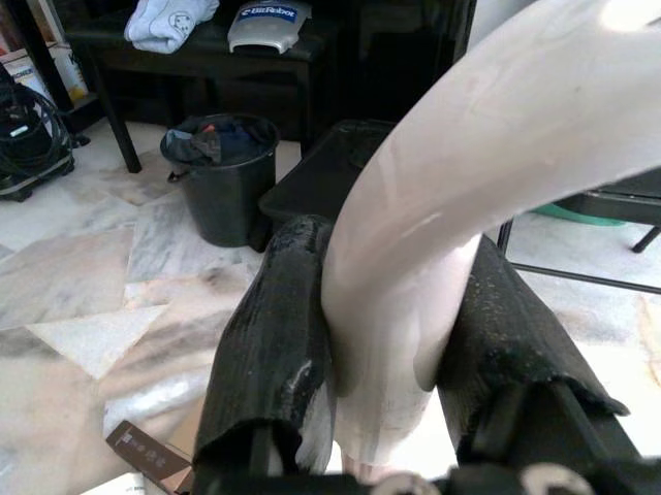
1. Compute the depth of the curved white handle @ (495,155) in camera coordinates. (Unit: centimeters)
6.2
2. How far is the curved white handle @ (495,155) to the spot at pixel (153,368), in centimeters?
90.1
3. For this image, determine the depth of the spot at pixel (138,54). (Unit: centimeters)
100.8
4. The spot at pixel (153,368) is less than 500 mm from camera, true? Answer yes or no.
No.
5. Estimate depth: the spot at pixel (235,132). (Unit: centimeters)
98.6
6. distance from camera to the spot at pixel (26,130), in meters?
1.153
